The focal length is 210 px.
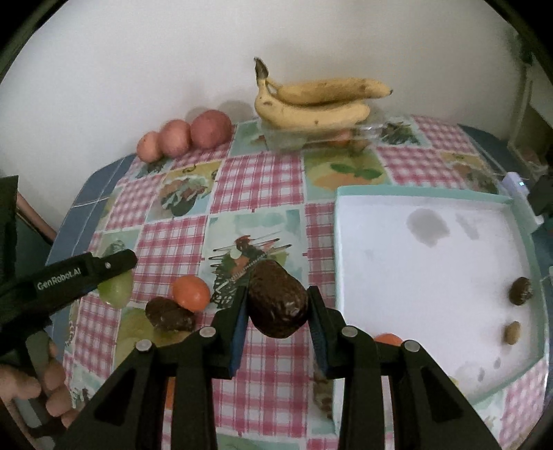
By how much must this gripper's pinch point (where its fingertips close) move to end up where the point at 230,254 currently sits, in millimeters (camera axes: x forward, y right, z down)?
(104, -52, -17)

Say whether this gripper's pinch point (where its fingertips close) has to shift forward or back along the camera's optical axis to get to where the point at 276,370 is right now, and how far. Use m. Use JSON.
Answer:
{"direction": "forward", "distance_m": 0.034}

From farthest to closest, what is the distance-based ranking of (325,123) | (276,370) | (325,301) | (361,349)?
(325,123)
(325,301)
(276,370)
(361,349)

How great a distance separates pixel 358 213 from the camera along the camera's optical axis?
0.714ft

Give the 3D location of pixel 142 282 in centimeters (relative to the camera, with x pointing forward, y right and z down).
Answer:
(23.6, -17.4, 5.9)

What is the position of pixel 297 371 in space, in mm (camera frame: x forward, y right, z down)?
(160, 19, 118)

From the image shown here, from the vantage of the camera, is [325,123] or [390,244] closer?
[390,244]

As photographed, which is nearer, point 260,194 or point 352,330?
point 352,330

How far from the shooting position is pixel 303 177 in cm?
26.8

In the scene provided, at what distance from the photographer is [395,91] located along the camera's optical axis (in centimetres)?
29.9

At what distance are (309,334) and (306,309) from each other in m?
0.092

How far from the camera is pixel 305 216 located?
9.37 inches

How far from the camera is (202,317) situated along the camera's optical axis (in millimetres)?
201

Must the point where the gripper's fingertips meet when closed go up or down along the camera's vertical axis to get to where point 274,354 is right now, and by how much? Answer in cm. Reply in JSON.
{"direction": "down", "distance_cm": 6.8}

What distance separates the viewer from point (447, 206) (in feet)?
0.651

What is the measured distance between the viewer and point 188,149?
0.371 meters

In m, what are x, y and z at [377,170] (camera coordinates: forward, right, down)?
(0.254, 0.139, -0.091)

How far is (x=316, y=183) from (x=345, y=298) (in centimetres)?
14.7

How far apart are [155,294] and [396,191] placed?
305 mm

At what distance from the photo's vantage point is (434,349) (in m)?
0.135

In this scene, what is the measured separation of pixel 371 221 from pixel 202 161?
294mm

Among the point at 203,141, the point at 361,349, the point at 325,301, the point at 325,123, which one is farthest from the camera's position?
the point at 203,141

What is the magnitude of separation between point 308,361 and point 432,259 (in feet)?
0.528

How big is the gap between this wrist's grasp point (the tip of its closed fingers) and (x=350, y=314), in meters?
0.084

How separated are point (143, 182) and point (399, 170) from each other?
0.445 m

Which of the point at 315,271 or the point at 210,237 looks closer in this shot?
the point at 315,271

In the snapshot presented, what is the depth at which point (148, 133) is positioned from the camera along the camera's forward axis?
1.177ft
